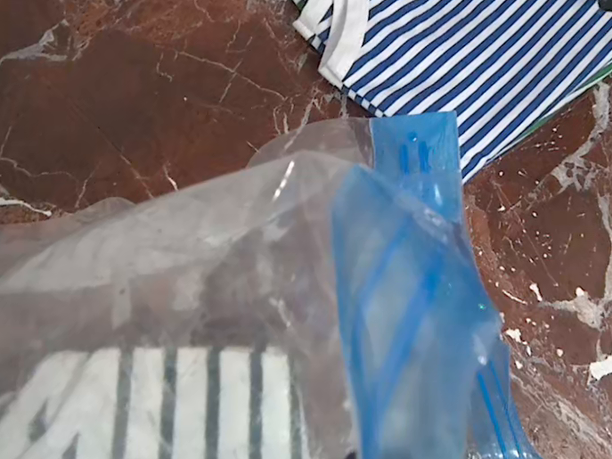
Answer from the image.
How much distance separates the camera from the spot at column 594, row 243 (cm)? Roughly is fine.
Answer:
36
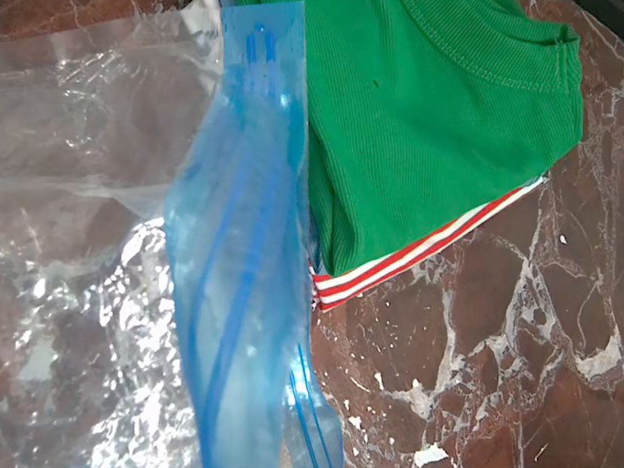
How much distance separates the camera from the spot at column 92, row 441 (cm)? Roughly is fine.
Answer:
23
